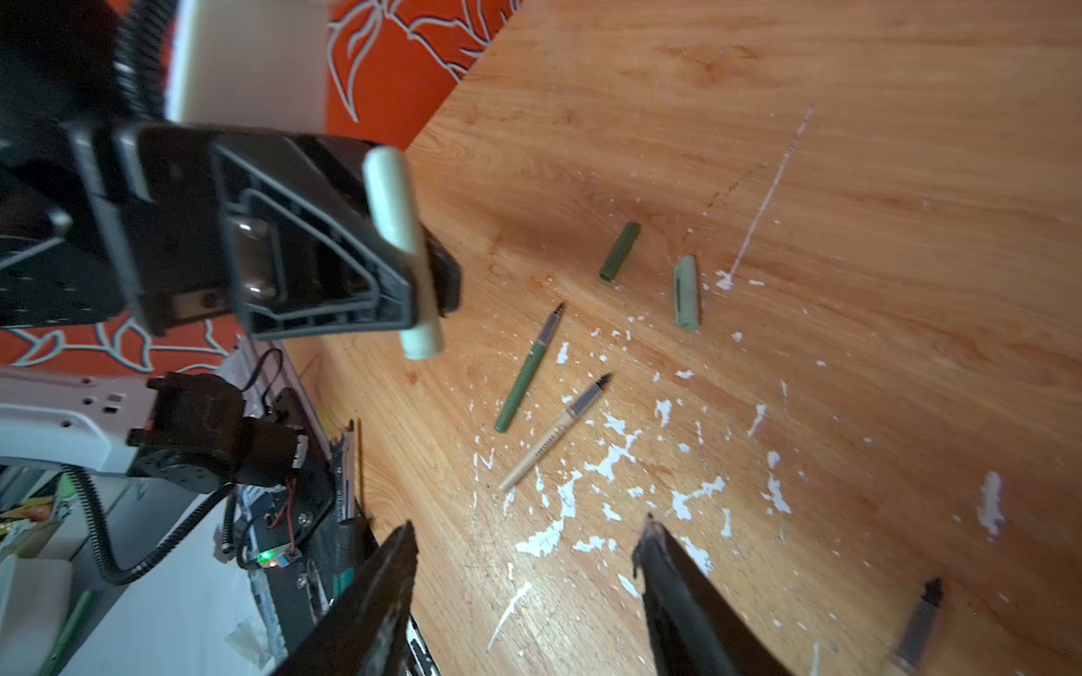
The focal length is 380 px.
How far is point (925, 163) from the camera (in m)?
0.265
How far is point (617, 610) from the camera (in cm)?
24.0
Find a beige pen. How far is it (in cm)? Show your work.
Position in the image: (576, 409)
Edge pixels: (501, 489), (609, 373)
Size in pixels = √((609 − 501)² + (489 − 373)²) = 158 px
Actual size ≈ 12.2 cm
Depth = focal length × actual size ÷ size in pixels = 380 × 12.2 ÷ 158 = 29.3 cm
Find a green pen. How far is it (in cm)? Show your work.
Position in the image: (539, 348)
Edge pixels: (497, 431), (561, 302)
Size in pixels = √((561 − 497)² + (431 − 302)²) = 144 px
Actual size ≈ 12.4 cm
Depth = focal length × actual size ÷ size in pixels = 380 × 12.4 ÷ 144 = 32.7 cm
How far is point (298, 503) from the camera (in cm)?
40.1
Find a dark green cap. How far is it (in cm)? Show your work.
Position in the image: (625, 240)
Edge pixels: (604, 280), (634, 222)
Size in pixels = √((634 − 604)² + (280 − 222)²) = 65 px
Actual size ≈ 5.8 cm
Depth = focal length × actual size ÷ size in pixels = 380 × 5.8 ÷ 65 = 33.9 cm
